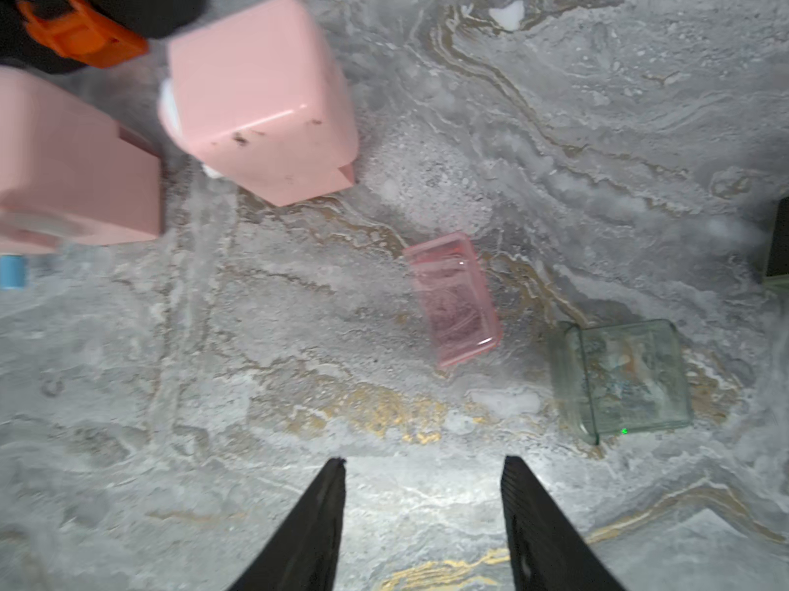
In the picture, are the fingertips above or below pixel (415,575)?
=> above
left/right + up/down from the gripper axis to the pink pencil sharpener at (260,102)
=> left 0.069 m and up 0.091 m
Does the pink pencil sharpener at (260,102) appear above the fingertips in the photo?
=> yes
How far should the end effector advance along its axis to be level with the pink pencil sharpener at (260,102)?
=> 0.088 m
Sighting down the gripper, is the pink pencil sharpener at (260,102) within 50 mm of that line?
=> no
